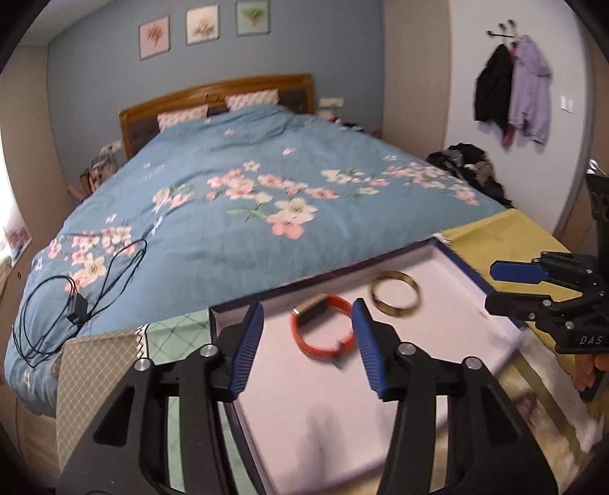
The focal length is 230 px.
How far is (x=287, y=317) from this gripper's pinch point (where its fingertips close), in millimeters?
113

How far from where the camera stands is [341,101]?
2053mm

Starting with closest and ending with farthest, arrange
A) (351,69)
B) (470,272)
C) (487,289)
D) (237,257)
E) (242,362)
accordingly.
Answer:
1. (242,362)
2. (487,289)
3. (470,272)
4. (237,257)
5. (351,69)

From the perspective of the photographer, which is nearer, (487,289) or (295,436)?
(295,436)

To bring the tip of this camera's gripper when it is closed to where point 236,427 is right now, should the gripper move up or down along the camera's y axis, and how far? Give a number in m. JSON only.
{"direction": "down", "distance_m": 0.097}

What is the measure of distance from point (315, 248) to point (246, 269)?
0.131 meters

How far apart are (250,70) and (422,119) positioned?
64.43 inches

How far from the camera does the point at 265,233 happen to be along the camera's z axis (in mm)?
441

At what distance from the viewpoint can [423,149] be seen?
1907mm

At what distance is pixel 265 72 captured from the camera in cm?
166.9

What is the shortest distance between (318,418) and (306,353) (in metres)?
0.062

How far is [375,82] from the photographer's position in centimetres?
200.9

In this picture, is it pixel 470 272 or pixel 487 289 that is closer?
pixel 487 289

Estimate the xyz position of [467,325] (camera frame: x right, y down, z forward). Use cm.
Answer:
(18.2, 9.1, 20.8)

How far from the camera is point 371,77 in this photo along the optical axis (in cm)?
196.7

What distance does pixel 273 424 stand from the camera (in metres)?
0.148

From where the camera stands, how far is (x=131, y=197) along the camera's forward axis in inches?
27.86

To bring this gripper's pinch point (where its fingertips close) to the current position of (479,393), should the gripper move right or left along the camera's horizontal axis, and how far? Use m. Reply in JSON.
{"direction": "right", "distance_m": 0.054}

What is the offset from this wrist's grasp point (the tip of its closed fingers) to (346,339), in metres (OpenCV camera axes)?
(0.037, 0.052, 0.072)

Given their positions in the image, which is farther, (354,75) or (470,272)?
(354,75)

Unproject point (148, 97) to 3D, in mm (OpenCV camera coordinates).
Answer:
(-1409, -1310, 1404)

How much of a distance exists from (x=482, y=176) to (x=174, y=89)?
2.551 m

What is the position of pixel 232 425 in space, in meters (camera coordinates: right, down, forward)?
(-0.053, 0.128, 0.124)

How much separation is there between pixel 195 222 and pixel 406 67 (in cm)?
238.9

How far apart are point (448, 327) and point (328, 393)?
0.146 meters

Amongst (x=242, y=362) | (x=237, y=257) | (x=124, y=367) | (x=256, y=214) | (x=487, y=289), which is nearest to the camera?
(x=242, y=362)

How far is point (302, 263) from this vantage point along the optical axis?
41.5 centimetres
